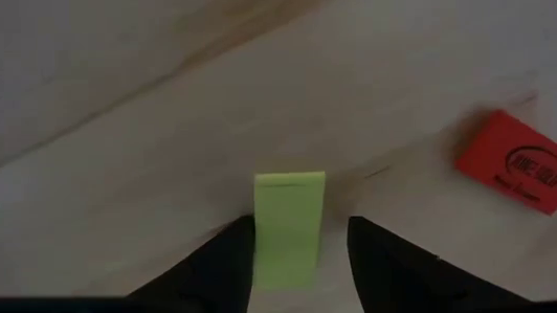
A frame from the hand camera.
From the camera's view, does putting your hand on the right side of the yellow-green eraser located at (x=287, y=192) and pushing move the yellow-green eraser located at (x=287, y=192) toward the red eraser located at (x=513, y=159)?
No

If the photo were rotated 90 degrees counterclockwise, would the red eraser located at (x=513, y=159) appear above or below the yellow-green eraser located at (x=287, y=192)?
Above

